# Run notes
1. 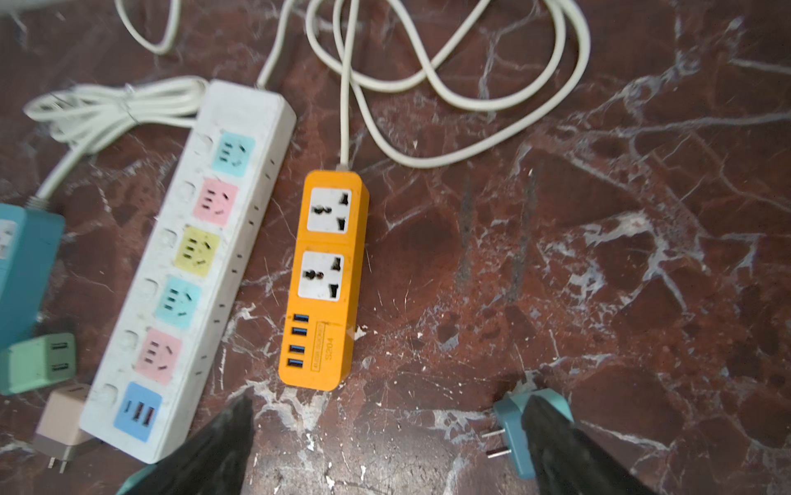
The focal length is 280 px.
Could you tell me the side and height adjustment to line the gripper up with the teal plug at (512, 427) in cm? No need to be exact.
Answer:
9 to the right / 10 down
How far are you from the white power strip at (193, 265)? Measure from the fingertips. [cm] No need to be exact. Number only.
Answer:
22
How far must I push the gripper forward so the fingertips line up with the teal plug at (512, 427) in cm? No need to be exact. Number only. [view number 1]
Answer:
6
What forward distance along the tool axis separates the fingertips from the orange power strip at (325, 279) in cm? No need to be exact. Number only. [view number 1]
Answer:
13
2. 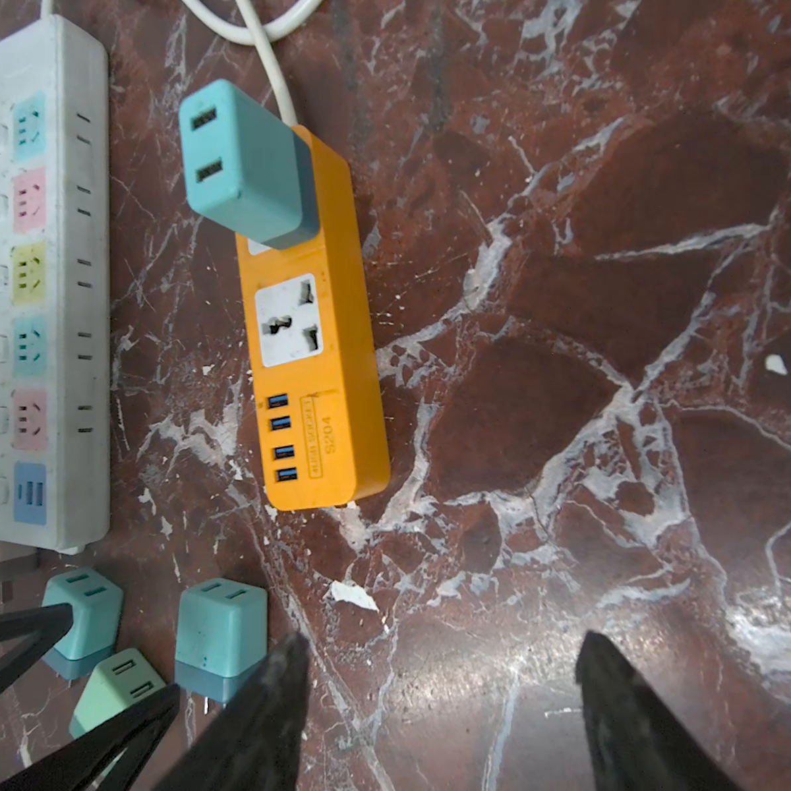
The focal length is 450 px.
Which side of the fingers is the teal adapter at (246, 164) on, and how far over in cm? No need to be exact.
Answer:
6 to the left
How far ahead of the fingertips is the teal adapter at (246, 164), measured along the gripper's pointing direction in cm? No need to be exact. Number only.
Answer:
11
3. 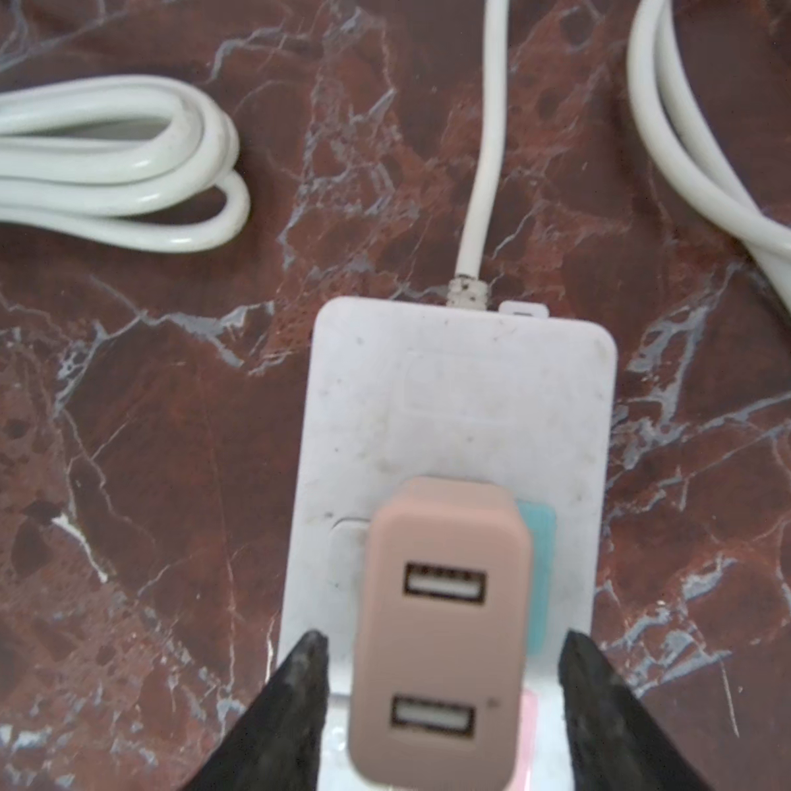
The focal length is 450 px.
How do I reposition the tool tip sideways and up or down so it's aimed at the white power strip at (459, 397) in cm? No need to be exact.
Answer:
1 to the right / 4 up
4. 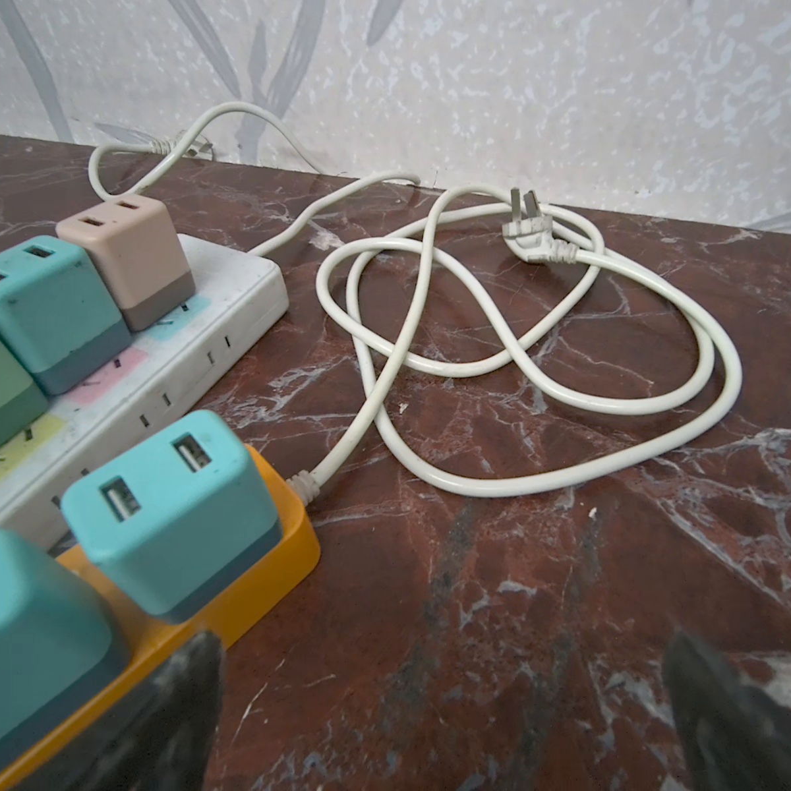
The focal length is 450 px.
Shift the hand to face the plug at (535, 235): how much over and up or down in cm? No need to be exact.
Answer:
7 to the right / 4 up
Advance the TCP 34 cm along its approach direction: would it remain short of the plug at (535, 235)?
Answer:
Nope
